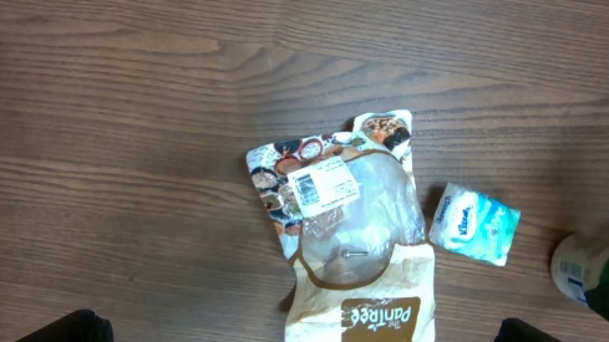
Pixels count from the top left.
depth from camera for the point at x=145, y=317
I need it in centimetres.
It's 36 centimetres away.
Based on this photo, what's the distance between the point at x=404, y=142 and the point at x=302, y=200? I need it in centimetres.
Just about 11 centimetres.
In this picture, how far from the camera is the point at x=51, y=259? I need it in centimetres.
Estimated at 35 centimetres.
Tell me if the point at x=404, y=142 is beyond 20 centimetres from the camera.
Yes
